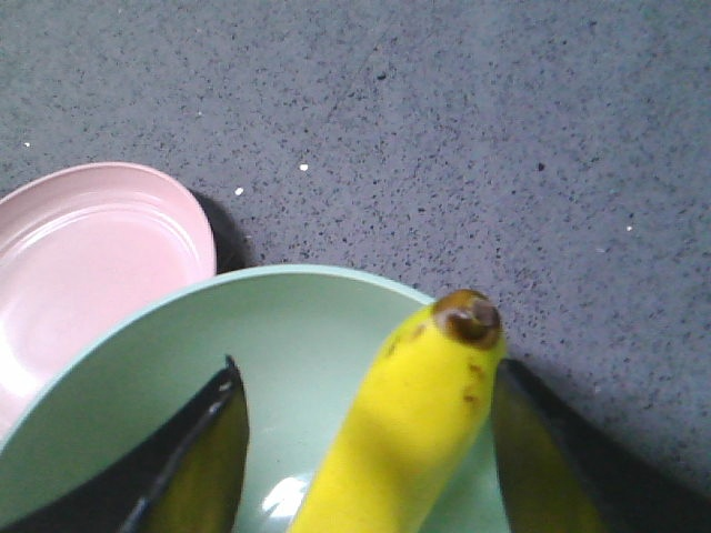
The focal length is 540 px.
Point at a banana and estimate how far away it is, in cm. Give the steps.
Position in the image: (420, 405)
Edges: (355, 398), (465, 453)
Size in pixels = √((465 − 355)² + (453 − 398)²) = 123 px
True size ≈ 3.5 cm
Depth = focal length × true size ÷ size in pixels = 540 × 3.5 ÷ 123 = 15.4 cm
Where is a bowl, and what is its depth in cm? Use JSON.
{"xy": [302, 328], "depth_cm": 20.2}
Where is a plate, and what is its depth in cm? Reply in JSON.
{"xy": [102, 238], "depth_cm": 34.2}
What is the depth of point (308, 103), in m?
0.378
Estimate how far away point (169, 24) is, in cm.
46.6
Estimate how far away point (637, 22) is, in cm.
35.3
